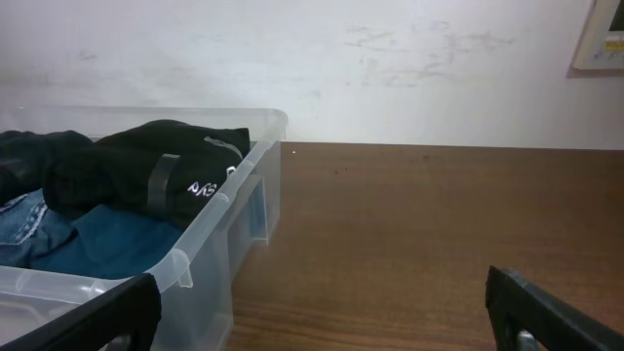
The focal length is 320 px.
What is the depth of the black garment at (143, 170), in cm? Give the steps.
Actual size ≈ 12.9 cm
Opposite edges: (54, 163), (226, 178)
Size in the image = √((226 − 54)² + (178 − 163)²) = 173 px
Distance from the camera = focal length × actual size / size in the image = 320 × 12.9 / 173 = 23.9 cm
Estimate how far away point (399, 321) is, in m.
0.28
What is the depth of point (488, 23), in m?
0.51
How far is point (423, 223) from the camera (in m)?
0.40
